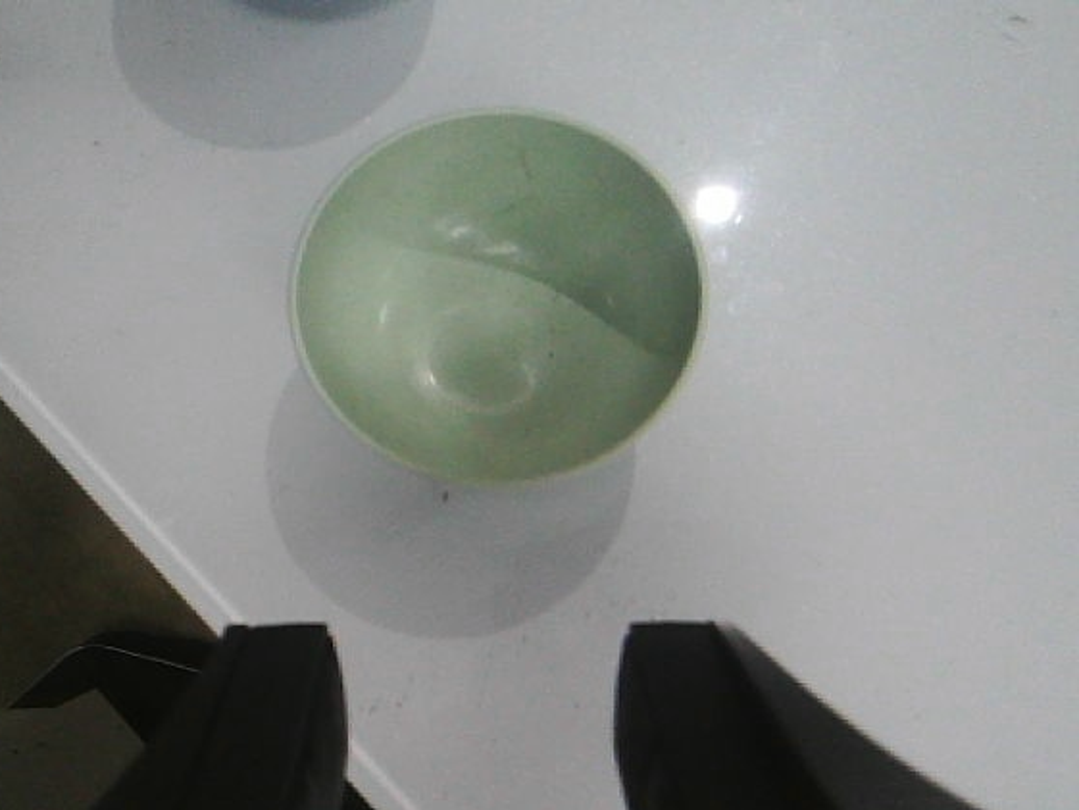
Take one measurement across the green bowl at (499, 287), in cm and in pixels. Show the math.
True span: about 13.0 cm
Edge pixels: (293, 297), (701, 297)
Span in pixels = 701 - 293 = 408 px
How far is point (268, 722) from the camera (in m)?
0.090
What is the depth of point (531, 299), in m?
0.363
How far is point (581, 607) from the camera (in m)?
0.338
